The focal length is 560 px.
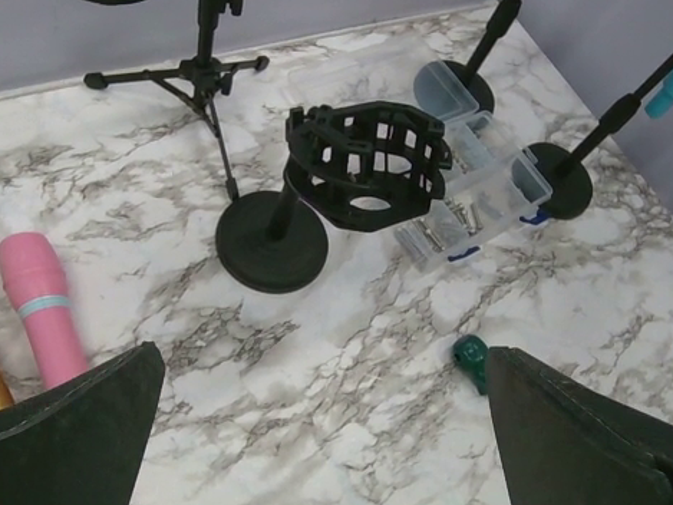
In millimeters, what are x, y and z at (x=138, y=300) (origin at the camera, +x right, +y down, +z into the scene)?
(-174, 43, 496)

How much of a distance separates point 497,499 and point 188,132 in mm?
473

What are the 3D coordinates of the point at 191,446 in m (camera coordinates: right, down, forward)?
(-0.118, 0.158, 0.448)

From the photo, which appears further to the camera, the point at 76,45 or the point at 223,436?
the point at 76,45

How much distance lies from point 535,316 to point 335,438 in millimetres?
270

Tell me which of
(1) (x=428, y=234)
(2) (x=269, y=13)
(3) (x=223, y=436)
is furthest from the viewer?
(2) (x=269, y=13)

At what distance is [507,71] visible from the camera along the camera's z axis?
80.1cm

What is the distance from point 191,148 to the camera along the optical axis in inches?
23.20

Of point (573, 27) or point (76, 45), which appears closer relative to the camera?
point (76, 45)

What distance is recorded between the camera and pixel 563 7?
2.757ft

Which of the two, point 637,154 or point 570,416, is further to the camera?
point 637,154

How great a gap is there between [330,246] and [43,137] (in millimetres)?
294

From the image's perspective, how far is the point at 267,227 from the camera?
0.535 meters

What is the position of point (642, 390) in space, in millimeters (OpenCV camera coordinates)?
(338, 153, 599)

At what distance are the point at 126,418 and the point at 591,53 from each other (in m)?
0.878

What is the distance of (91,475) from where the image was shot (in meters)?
0.107

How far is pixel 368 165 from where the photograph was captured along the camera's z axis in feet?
1.282

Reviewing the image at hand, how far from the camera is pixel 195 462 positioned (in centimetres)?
44.2

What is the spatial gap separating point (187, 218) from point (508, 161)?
37.3 centimetres

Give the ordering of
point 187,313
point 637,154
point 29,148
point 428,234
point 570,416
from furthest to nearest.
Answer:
1. point 637,154
2. point 428,234
3. point 29,148
4. point 187,313
5. point 570,416

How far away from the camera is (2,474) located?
0.080 metres

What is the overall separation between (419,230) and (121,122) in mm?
327

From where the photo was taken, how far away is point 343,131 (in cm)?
36.9
